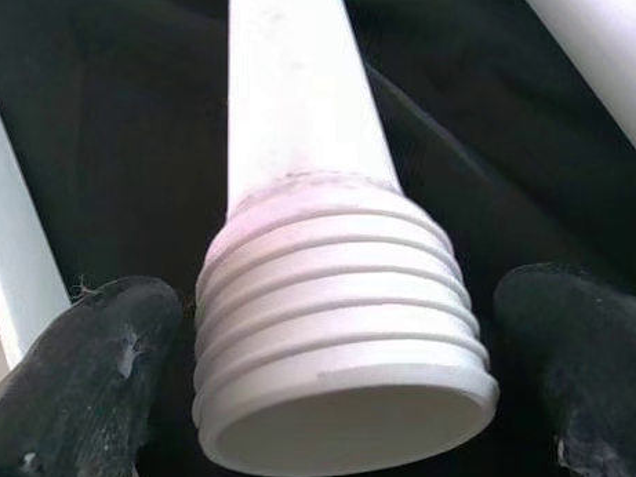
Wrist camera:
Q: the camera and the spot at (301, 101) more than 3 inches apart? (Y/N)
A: Y
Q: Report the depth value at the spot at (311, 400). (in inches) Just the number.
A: 3.0
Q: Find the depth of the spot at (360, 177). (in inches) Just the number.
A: 3.9
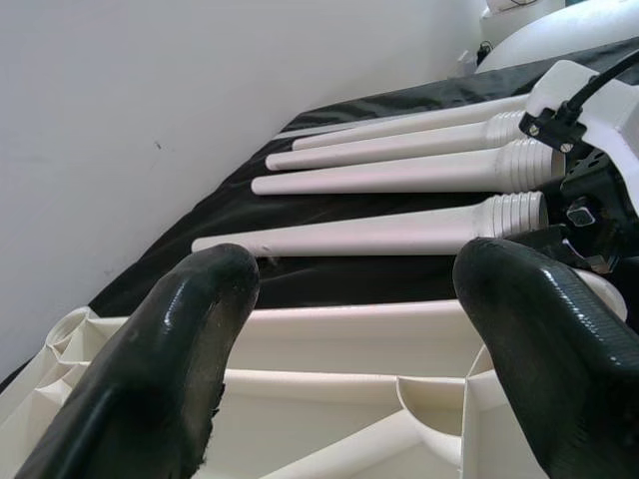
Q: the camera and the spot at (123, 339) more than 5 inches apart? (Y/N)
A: N
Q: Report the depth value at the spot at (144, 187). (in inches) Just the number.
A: 23.4
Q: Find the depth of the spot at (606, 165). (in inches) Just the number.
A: 8.4
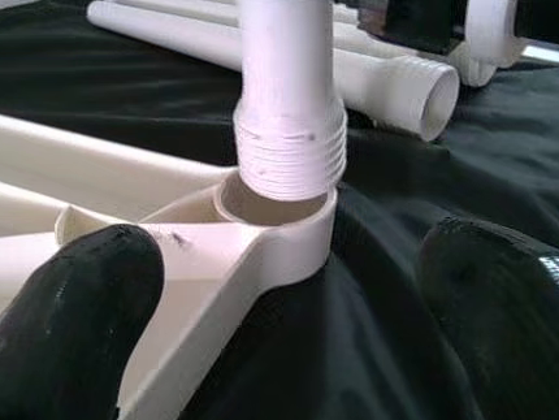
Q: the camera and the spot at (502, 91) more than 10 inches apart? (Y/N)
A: Y
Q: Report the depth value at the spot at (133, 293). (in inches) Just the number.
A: 3.4
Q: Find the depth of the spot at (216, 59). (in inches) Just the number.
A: 16.3
